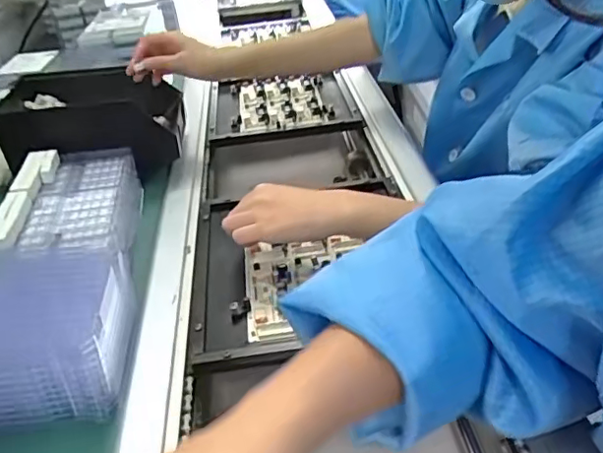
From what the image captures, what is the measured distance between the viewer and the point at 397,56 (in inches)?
28.29

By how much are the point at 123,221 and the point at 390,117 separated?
420mm

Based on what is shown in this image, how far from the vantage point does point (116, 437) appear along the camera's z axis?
41.9 centimetres

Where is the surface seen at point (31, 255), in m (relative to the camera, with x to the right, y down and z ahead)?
(-0.238, 0.026, 0.491)

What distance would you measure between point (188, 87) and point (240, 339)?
443 mm

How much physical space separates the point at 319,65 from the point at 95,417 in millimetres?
533

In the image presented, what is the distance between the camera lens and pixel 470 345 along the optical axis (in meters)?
0.34

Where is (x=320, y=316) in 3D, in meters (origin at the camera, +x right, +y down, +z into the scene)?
(0.012, 0.058, 0.360)

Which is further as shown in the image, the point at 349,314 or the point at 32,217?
the point at 32,217

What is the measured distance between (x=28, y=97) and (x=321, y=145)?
46.8 centimetres

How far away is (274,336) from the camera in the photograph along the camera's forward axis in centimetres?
47.7

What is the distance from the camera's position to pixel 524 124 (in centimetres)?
50.7

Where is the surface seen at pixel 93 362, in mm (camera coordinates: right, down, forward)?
(-151, 99, 405)

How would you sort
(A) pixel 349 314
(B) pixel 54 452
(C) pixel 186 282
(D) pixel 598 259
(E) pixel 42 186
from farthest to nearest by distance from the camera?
(E) pixel 42 186 > (C) pixel 186 282 > (B) pixel 54 452 > (A) pixel 349 314 > (D) pixel 598 259

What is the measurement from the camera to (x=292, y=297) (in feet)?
1.28

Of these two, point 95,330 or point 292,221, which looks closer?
point 95,330

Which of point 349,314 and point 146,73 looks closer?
point 349,314

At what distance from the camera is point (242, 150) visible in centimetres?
90.0

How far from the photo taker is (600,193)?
0.30m

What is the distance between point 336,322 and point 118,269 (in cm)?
22.9

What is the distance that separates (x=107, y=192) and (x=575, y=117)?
461 millimetres

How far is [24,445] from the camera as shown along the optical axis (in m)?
0.40

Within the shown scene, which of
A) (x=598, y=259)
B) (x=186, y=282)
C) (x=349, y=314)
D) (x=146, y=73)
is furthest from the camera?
(x=146, y=73)
